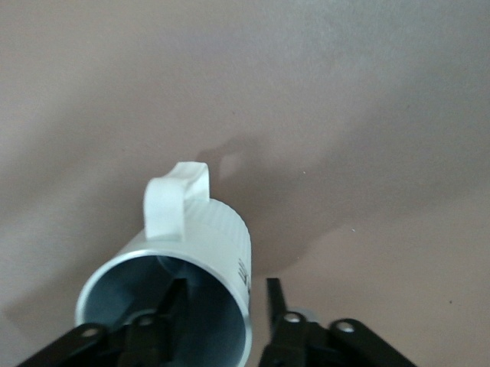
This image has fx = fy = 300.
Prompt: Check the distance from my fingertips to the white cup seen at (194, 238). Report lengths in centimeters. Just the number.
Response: 4.1

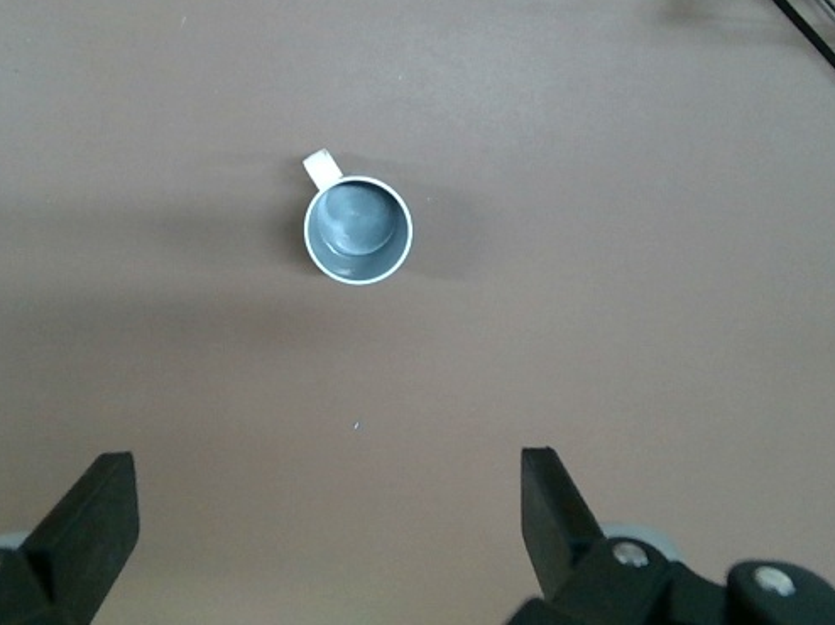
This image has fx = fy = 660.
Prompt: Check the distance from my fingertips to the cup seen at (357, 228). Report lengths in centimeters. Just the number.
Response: 43.0

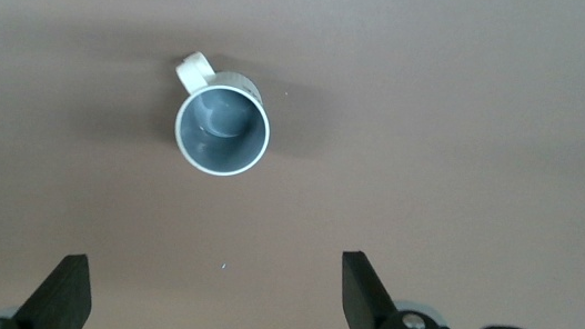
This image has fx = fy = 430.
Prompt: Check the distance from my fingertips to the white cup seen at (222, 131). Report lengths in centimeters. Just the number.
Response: 31.2

